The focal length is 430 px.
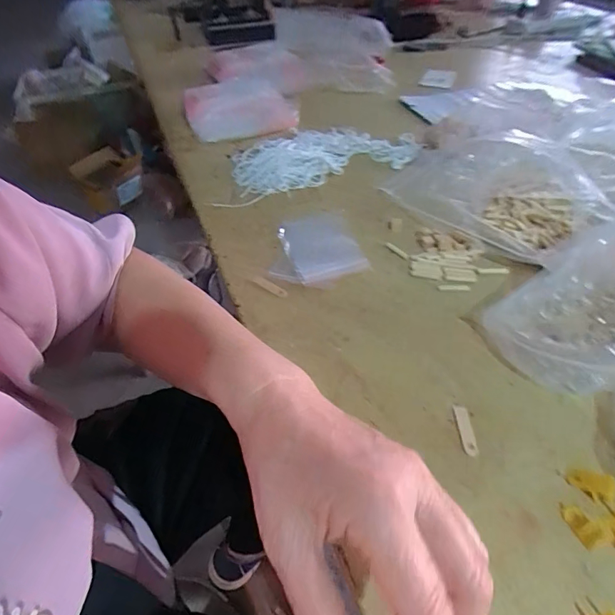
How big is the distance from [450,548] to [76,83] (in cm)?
248.8

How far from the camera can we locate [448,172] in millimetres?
534

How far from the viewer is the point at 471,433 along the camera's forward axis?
315 mm

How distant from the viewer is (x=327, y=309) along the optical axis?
40.8cm

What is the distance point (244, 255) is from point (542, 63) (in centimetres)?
101.3

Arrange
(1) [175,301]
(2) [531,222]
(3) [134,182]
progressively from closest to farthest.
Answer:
(1) [175,301] < (2) [531,222] < (3) [134,182]

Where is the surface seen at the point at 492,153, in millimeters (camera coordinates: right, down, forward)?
(226, -188, 525)

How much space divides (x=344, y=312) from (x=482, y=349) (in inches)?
4.97

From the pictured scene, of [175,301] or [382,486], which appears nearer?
[382,486]

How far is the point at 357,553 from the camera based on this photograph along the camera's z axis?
16.1 centimetres

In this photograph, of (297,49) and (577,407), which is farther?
(297,49)

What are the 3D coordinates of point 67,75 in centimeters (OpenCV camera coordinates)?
(-117.2, -113.1, 209.7)

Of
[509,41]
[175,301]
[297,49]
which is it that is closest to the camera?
[175,301]

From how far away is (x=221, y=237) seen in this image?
0.482m

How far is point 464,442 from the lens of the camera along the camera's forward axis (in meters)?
0.311

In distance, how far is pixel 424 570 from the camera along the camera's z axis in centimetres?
15.5

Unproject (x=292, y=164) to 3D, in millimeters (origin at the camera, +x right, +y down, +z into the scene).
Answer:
(-20, -191, 573)

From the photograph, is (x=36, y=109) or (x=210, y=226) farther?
(x=36, y=109)

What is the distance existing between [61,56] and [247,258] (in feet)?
8.443

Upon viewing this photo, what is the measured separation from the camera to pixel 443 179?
52.9cm

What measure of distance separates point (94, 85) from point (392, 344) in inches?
86.97

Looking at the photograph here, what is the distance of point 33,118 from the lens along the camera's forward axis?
2.037m

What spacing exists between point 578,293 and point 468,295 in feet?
0.311
